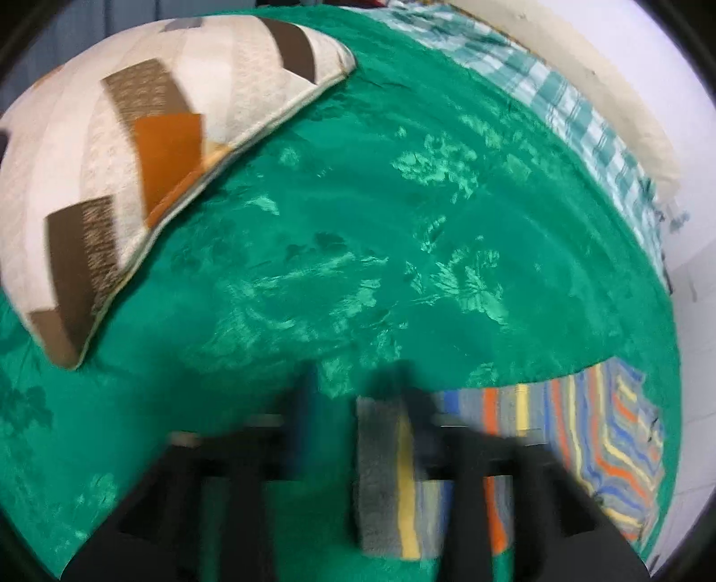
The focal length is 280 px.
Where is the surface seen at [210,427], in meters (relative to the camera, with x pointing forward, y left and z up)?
(0.095, 0.060, -0.055)

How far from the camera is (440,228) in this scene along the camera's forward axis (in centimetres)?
17.9

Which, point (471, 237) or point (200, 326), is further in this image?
point (471, 237)

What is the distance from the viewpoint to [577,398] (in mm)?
152

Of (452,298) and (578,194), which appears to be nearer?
(452,298)

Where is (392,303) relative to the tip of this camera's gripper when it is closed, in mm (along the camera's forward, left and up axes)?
(14, -20, 31)

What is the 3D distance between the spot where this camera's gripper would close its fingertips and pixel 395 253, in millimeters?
70

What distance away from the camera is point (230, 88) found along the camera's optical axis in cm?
11.8

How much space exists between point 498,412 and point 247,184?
7.62 inches

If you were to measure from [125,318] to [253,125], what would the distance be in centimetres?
12.9

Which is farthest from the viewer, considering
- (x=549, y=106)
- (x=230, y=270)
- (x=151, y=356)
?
(x=549, y=106)

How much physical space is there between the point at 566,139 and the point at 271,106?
0.983 meters

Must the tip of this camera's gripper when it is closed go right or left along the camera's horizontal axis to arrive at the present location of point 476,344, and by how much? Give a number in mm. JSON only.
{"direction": "right", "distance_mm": 72}

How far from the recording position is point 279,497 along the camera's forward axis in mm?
92

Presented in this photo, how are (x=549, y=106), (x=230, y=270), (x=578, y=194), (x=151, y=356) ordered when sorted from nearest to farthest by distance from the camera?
(x=151, y=356) → (x=230, y=270) → (x=578, y=194) → (x=549, y=106)

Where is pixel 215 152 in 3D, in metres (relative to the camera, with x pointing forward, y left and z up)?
(0.121, 0.075, 0.077)

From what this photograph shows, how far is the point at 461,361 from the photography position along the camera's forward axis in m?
0.142

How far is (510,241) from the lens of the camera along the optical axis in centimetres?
19.8

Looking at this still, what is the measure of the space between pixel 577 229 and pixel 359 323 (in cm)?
33.3

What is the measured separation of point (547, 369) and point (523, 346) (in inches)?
1.22

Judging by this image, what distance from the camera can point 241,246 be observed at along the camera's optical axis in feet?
0.430

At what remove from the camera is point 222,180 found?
0.467ft

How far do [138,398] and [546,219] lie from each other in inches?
14.08

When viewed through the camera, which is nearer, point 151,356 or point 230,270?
point 151,356

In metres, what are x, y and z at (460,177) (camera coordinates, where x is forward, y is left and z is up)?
(0.210, -0.092, 0.102)

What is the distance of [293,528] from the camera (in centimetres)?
8.6

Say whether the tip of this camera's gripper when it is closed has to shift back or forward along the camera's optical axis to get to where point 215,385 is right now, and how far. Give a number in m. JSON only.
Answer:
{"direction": "back", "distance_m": 0.028}
